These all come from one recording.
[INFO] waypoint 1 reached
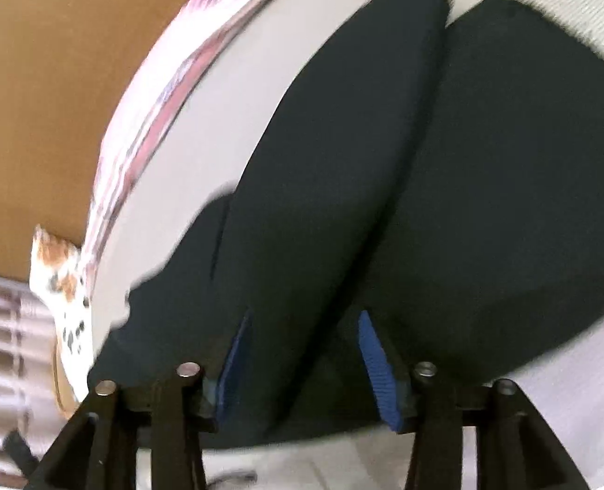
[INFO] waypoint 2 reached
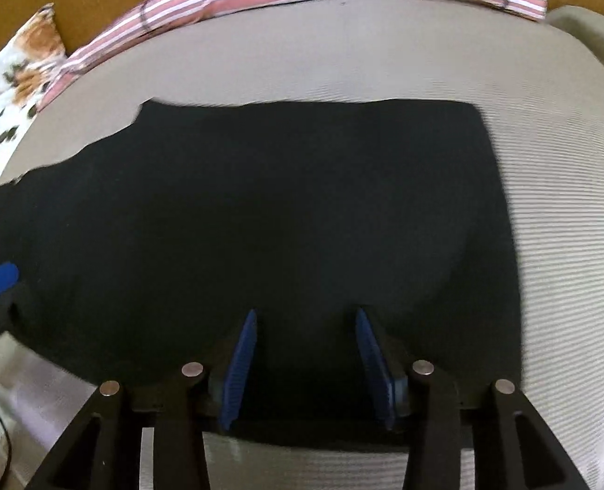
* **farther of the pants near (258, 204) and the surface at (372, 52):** The surface at (372, 52)
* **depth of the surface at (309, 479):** 3.9 in
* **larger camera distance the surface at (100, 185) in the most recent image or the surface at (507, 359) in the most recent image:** The surface at (100, 185) in the most recent image
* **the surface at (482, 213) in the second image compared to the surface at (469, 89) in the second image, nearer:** The surface at (482, 213) in the second image
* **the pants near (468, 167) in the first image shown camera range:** 4.8 in
